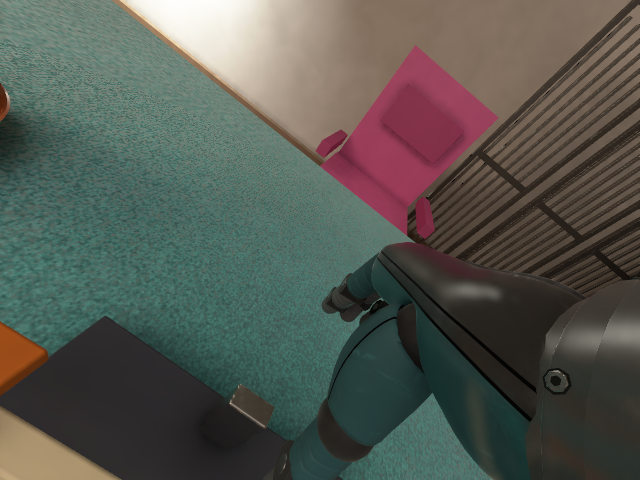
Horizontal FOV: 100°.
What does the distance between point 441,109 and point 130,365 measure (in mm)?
1532

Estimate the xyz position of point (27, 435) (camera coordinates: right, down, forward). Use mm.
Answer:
(-125, 84, 116)

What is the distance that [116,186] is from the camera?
1.114 feet

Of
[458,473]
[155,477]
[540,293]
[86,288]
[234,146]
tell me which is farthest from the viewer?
[234,146]

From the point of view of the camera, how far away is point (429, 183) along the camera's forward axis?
1.50 metres

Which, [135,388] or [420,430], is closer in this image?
[135,388]

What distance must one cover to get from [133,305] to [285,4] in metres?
2.74

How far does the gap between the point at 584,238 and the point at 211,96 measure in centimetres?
236.1

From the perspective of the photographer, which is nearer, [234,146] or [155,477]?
[155,477]

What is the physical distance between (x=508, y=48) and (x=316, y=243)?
239.5 cm

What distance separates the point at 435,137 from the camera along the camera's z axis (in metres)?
1.35

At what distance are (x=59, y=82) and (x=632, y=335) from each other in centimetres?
62.0

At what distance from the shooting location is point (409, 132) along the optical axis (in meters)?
1.38

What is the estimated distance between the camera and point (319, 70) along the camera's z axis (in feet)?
7.62

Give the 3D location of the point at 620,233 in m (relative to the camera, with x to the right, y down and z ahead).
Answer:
(1.933, -0.042, 1.735)

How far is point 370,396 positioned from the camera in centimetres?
8.3

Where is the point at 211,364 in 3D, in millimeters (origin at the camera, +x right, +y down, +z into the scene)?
(-107, 122, 265)

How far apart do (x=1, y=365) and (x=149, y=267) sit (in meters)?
0.18

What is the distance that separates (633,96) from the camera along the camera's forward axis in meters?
1.86

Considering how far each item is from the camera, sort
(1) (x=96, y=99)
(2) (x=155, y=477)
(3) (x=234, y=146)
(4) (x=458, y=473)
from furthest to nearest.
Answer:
(3) (x=234, y=146) > (1) (x=96, y=99) > (4) (x=458, y=473) > (2) (x=155, y=477)

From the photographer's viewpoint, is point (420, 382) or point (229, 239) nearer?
point (420, 382)

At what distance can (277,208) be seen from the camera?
51.0cm

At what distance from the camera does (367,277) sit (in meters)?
0.15
